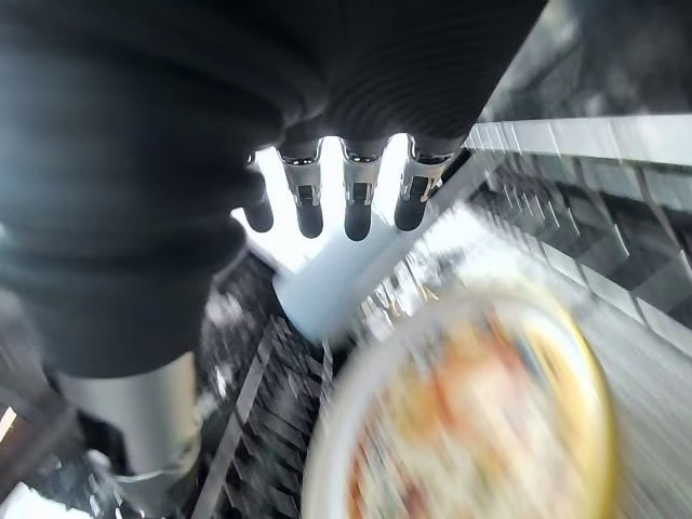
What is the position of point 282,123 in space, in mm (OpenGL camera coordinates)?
(-8, 28, -62)

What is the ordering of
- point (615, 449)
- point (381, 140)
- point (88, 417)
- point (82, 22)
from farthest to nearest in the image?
point (615, 449)
point (381, 140)
point (88, 417)
point (82, 22)

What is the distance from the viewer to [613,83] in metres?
0.201

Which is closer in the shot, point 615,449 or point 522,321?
point 615,449

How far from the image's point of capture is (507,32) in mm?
62

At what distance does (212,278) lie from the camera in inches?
2.60

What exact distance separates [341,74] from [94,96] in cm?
4.3

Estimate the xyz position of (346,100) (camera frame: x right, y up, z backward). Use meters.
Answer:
(0.004, 0.039, -0.075)

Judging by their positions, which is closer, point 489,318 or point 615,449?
point 615,449

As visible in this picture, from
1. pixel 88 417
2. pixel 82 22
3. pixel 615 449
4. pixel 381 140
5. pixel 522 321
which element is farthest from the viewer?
pixel 522 321

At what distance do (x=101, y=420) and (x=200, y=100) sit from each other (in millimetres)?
62

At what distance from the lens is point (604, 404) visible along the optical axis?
0.495 feet

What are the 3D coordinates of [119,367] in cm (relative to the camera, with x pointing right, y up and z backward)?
(-3.6, -1.6, -6.0)

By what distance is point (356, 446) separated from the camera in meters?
0.233

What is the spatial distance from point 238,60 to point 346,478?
0.240 meters

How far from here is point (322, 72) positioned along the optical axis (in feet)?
0.205

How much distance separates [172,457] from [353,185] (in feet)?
0.403

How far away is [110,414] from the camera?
6.6cm

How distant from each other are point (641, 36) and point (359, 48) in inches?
8.12

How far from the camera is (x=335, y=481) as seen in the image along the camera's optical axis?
223 millimetres

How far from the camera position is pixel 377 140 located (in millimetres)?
96

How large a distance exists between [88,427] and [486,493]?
179 mm

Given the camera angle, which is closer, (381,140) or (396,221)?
(381,140)
